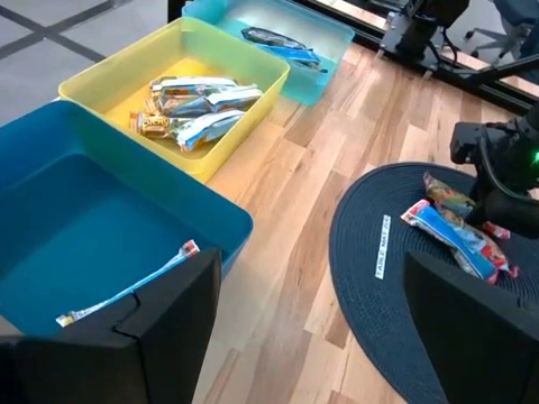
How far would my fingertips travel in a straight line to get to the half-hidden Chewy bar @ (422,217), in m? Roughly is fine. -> 0.39 metres
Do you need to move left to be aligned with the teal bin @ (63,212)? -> yes
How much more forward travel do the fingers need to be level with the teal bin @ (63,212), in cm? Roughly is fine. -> 25 centimetres
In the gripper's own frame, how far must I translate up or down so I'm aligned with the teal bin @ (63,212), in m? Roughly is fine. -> down: 0.08 metres
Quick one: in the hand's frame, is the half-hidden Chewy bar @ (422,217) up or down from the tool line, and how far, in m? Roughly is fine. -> down: 0.12 metres
